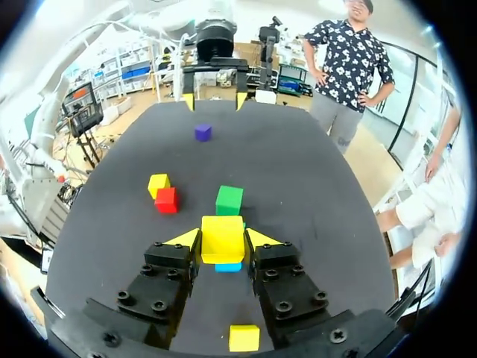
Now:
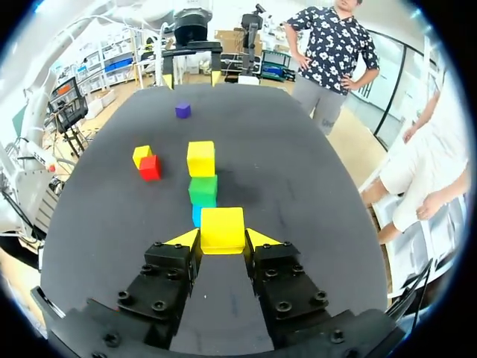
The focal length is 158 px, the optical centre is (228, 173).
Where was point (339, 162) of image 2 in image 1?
[361, 193]
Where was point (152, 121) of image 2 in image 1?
[169, 142]
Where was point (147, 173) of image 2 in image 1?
[163, 207]
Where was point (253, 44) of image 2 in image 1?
[270, 58]
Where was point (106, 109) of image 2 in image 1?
[122, 117]
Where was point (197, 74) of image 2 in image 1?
[214, 87]
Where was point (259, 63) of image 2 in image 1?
[276, 78]
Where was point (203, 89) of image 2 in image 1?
[225, 109]
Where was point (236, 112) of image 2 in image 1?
[258, 137]
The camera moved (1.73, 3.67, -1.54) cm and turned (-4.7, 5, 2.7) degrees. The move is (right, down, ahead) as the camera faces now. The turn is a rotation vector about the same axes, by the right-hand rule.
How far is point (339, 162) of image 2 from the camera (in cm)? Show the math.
In image 1: (361, 193)
Lens distortion: too large to triangulate
Depth by eye ≈ 31.8 cm
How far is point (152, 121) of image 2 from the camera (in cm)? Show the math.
In image 1: (169, 142)
Lens distortion: too large to triangulate
Depth by eye ≈ 37.8 cm
